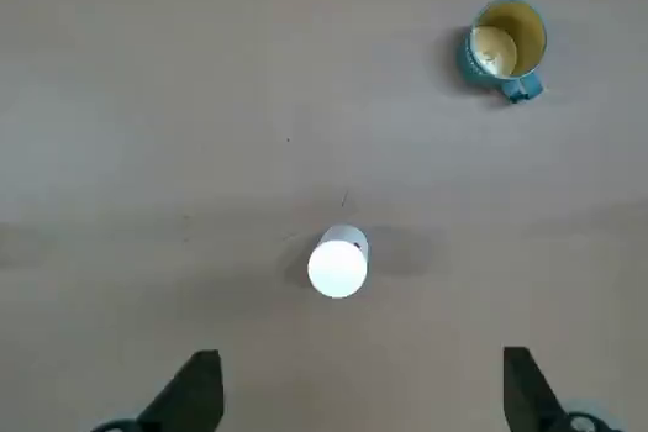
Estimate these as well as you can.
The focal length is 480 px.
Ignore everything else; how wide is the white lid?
Around 2.2 inches across.
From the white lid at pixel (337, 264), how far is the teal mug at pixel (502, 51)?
12.3 inches or so.
